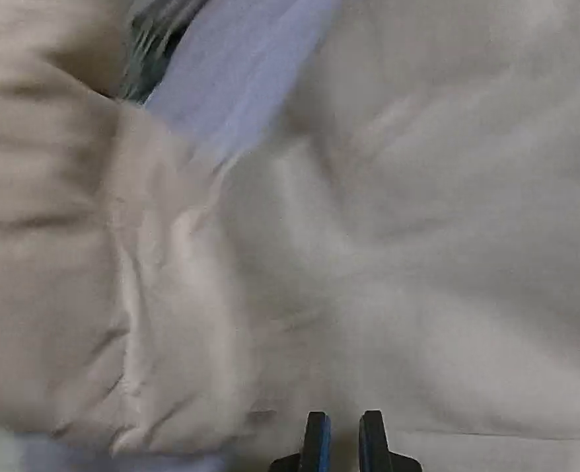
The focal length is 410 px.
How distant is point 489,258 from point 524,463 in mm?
62

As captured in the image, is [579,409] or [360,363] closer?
[579,409]

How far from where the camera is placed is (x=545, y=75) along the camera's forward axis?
0.392 ft

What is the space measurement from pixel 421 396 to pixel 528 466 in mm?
39

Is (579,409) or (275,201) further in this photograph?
(275,201)

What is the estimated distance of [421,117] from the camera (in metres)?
0.15

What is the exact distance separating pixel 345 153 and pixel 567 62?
0.315 feet

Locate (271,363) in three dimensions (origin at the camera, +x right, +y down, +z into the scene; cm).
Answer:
(-0.8, 4.9, 15.1)

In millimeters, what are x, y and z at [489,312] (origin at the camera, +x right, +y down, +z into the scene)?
(58, 21, 106)

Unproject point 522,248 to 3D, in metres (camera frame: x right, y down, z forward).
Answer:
(0.069, 0.001, 0.108)

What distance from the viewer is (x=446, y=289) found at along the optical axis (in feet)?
0.38

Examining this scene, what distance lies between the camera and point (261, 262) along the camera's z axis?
171 mm

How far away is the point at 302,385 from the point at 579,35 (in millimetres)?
171

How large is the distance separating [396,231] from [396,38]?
101mm

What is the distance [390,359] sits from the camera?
0.12m

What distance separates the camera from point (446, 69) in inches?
5.85

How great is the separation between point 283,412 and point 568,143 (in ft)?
0.46

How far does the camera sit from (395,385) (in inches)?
4.55

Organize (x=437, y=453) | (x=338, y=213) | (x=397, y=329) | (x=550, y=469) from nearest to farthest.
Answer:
(x=550, y=469)
(x=437, y=453)
(x=397, y=329)
(x=338, y=213)

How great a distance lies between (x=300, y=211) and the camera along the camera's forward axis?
167 millimetres

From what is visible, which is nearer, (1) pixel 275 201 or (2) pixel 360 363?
(2) pixel 360 363

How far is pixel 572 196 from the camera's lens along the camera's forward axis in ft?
0.35

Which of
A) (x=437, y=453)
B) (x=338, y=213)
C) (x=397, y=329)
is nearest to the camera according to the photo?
(x=437, y=453)
